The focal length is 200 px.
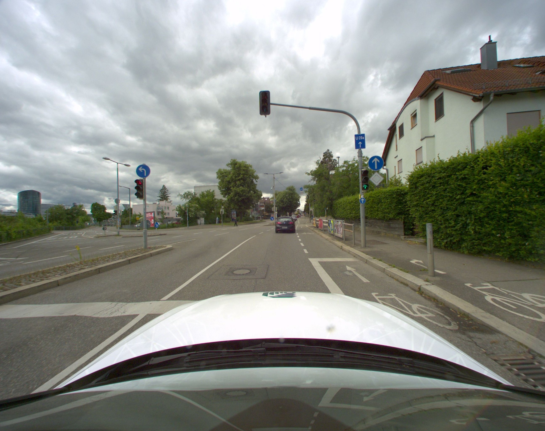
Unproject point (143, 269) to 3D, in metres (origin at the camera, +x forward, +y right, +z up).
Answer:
(6.22, -4.06, -1.66)

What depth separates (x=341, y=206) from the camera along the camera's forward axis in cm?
1858

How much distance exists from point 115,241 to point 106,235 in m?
10.0

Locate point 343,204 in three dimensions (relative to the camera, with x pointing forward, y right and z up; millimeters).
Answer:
(17946, 5930, 842)

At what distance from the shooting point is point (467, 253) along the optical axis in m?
6.34

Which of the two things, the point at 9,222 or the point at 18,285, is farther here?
the point at 9,222

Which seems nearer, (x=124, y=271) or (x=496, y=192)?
(x=496, y=192)

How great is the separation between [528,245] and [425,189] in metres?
2.92

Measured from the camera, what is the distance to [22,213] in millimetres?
33286

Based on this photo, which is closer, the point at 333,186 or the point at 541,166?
the point at 541,166

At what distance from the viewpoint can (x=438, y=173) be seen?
21.5 feet

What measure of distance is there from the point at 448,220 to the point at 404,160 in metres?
11.3

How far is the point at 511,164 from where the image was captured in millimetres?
4612

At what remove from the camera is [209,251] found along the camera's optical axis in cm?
906

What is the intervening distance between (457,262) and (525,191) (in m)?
2.11

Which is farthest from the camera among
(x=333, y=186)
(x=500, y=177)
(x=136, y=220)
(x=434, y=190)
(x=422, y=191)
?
(x=136, y=220)

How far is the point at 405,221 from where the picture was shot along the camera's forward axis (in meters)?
9.99

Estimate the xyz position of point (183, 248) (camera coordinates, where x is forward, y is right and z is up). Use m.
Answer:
(9.98, -4.52, -1.67)

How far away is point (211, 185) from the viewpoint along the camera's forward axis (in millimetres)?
66948

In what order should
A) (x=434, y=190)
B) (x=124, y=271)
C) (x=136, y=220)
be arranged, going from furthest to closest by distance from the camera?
(x=136, y=220) → (x=434, y=190) → (x=124, y=271)

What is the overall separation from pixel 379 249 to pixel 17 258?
16.2 meters

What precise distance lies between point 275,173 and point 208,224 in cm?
1817

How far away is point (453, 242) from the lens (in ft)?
22.0
